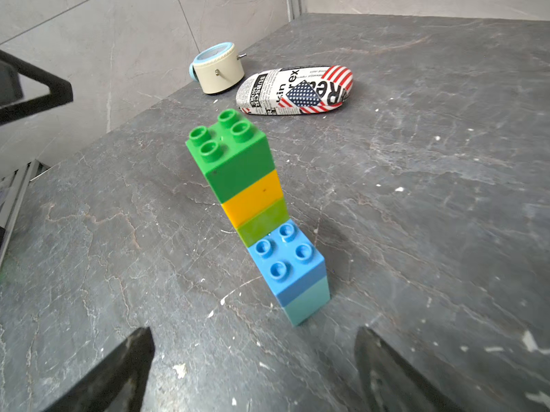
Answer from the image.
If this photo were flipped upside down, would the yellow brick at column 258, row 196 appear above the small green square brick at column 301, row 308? no
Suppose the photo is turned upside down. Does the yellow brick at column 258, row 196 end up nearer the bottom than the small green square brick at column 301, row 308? yes
